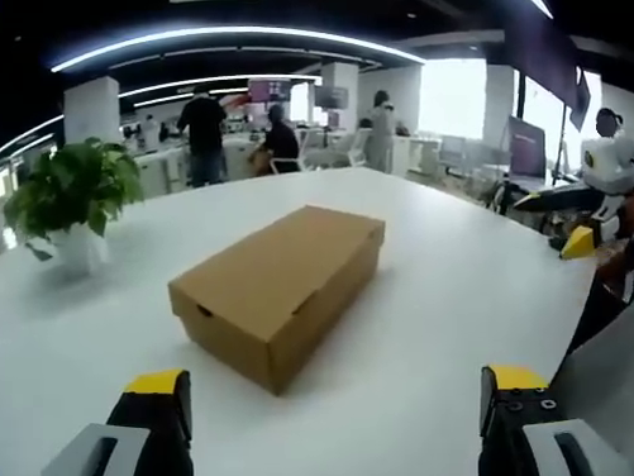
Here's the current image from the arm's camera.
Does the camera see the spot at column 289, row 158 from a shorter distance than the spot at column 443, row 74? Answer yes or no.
Yes
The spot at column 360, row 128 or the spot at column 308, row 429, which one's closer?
spot at column 308, row 429
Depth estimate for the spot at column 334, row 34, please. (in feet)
12.1
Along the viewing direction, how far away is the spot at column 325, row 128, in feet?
12.4
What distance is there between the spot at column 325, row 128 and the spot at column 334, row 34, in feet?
6.3
